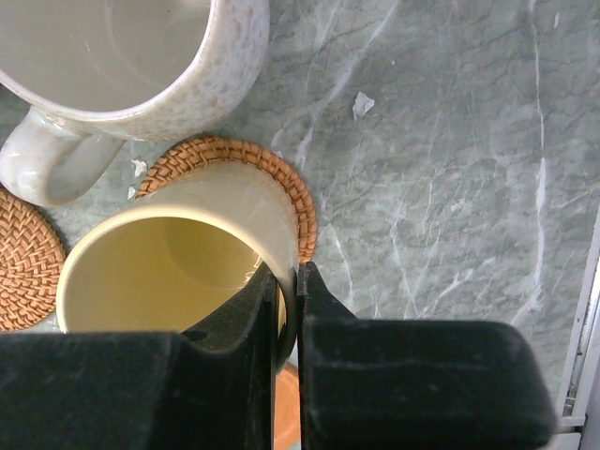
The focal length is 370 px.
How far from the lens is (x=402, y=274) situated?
0.767 ft

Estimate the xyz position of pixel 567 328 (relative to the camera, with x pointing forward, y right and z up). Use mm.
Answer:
(251, 180, -73)

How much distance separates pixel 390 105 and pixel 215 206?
125 millimetres

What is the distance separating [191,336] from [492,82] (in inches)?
7.95

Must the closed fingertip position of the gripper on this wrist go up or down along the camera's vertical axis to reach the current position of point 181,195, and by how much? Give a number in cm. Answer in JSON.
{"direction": "up", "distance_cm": 2.6}

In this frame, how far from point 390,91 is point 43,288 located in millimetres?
237

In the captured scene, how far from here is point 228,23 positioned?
108mm

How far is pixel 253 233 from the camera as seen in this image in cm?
11.7

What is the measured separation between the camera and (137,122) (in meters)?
0.11

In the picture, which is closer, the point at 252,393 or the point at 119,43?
the point at 252,393

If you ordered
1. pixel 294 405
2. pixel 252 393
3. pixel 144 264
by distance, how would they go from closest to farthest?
pixel 252 393 → pixel 144 264 → pixel 294 405

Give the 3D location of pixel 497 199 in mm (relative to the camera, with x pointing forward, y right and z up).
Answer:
(220, 114, 14)

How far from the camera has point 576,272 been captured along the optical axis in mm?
237

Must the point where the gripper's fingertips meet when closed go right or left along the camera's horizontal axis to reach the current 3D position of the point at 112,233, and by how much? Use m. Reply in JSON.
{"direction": "left", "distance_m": 0.062}

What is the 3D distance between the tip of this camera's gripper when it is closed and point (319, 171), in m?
0.08

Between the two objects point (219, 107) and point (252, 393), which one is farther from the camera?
point (219, 107)

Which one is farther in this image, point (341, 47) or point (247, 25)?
point (341, 47)

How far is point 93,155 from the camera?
0.473ft

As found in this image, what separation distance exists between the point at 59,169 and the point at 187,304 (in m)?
0.09

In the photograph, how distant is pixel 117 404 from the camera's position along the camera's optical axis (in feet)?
0.10

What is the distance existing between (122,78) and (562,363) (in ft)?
1.08

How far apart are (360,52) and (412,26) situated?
29 mm

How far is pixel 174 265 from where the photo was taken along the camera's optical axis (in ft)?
0.65

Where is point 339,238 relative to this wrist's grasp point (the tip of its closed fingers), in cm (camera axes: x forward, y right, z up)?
(7.5, 2.3, 0.7)

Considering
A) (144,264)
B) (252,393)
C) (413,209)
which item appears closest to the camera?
(252,393)

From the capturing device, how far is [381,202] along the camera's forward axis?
0.22 meters

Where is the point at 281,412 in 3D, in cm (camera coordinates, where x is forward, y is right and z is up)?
(26.1, -1.8, -13.6)
